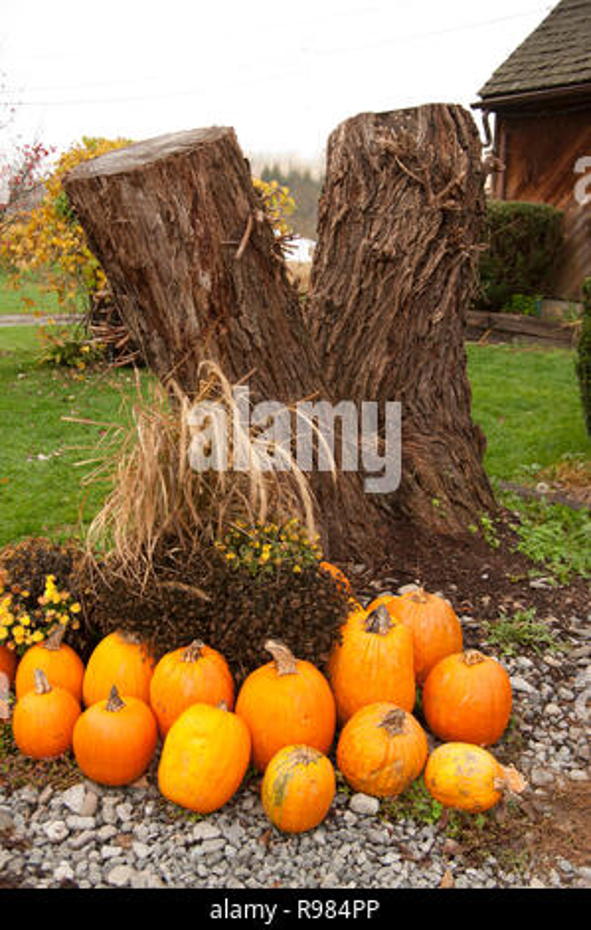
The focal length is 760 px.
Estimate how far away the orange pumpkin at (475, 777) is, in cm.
222.3
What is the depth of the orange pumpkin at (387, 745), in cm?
225.4
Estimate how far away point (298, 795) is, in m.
2.104
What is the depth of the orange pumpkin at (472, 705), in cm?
251.8
